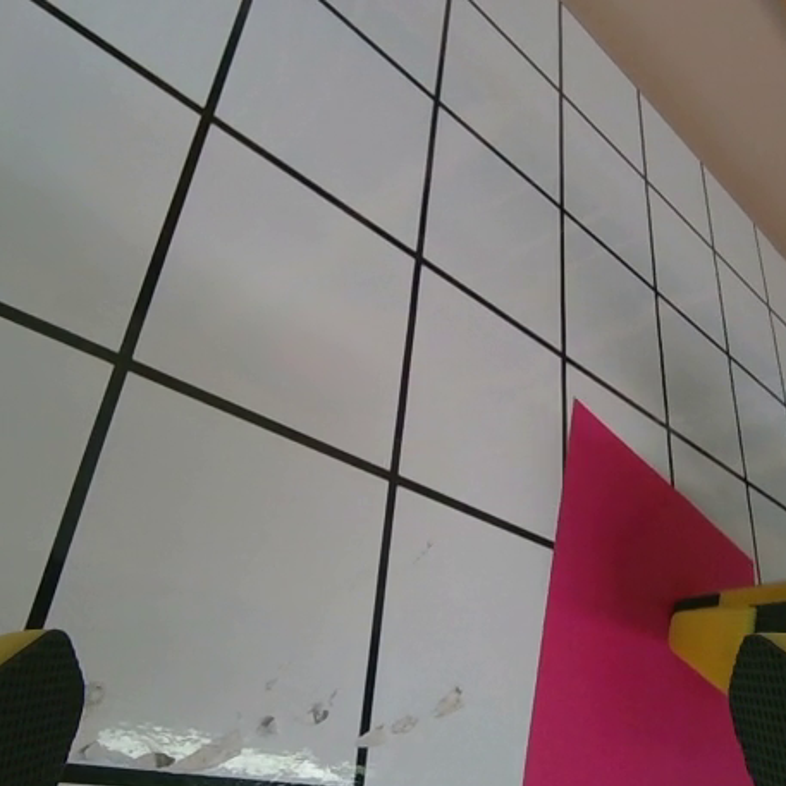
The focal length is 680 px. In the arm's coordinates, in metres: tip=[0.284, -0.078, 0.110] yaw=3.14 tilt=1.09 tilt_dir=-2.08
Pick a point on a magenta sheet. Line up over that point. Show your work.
Magenta sheet: pixel (633, 747)
Where the gripper would land: (119, 688)
Gap right in the picture ≈ 0.225 m
Gap up in the picture ≈ -0.018 m
Picture right, in the arm's axes = (cos(yaw), sin(yaw)) = (cos(3.14), sin(3.14)) = (-1.000, 0.002)
Picture up, in the arm's axes = (-sin(yaw), cos(yaw)) = (-0.002, -1.000)
Move = gap right × picture right + gap up × picture up = 0.225 × (-1.000, 0.002) + (-0.018) × (-0.002, -1.000) = (-0.225, 0.018) m
New position = tip + move = (0.284, -0.078) + (-0.225, 0.018) = (0.059, -0.060) m
Distance to move = √((-0.225)² + 0.018²) = 0.226 m
Lined up to begin with (within 0.02 m)? 0.226 ≥ 0.02, so no
